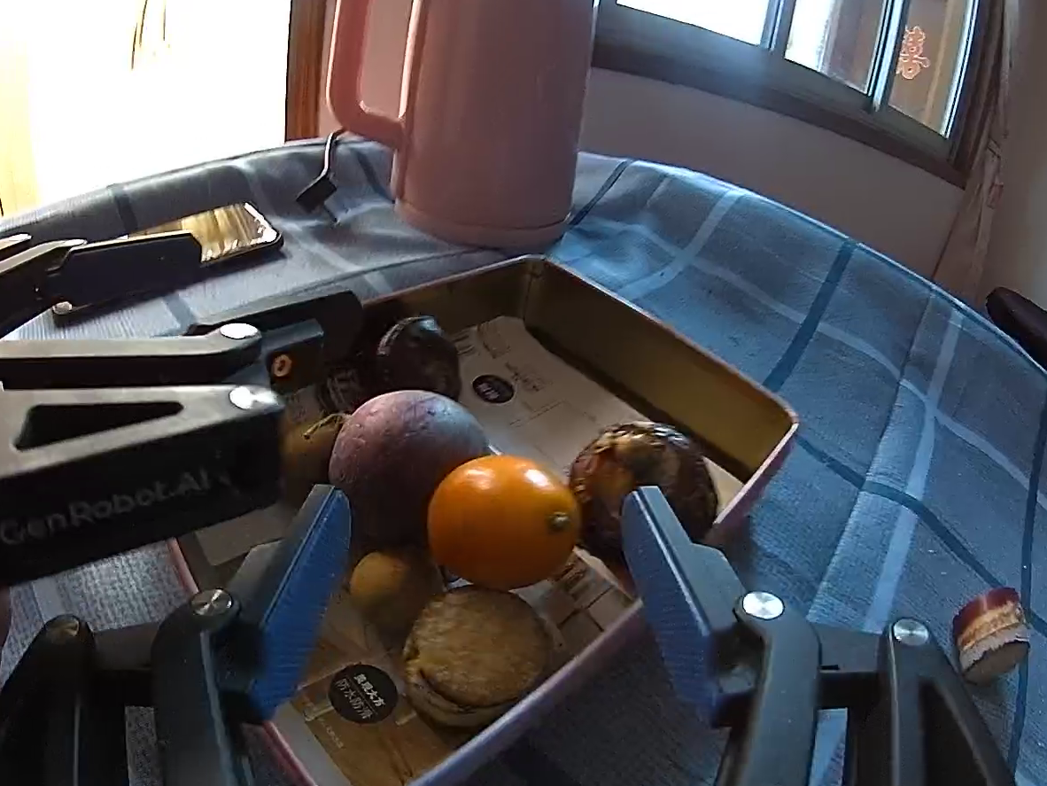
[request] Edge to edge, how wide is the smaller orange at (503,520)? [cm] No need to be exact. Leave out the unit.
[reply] 4
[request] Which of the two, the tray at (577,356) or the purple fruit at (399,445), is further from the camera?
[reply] tray
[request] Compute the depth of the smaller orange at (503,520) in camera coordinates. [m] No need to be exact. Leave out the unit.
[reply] 0.12
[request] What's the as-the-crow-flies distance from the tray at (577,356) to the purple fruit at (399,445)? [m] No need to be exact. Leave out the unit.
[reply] 0.14
